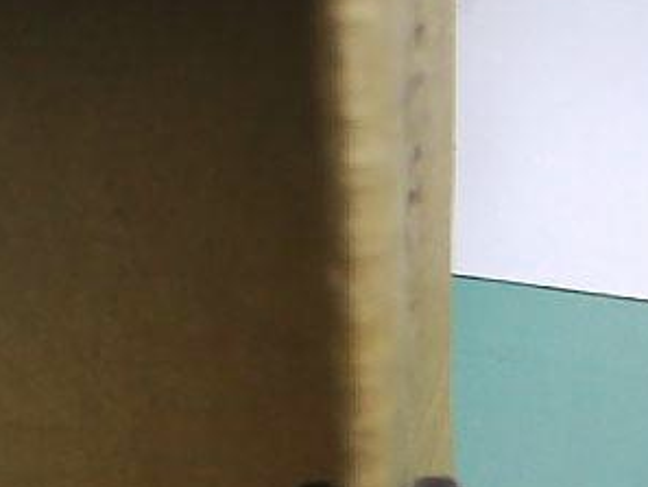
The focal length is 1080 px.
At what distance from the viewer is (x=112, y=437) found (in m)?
0.196

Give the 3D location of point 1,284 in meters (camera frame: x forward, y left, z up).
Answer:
(0.194, 0.057, -0.007)

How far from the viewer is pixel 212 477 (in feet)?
0.639

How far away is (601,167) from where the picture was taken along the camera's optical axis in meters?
0.663

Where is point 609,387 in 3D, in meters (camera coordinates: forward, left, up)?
(0.544, -0.146, -0.074)

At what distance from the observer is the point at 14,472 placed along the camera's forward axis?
20.1cm

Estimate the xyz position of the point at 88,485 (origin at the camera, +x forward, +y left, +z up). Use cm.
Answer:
(19.9, 4.3, -4.5)

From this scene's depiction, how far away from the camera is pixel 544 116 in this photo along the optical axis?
2.299ft

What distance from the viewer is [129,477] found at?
19.7cm

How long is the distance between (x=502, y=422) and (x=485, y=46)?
320 millimetres

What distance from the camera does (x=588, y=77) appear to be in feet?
2.387

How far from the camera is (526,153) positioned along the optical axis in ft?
2.217

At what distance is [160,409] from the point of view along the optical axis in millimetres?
194

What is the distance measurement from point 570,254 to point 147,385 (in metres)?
0.452
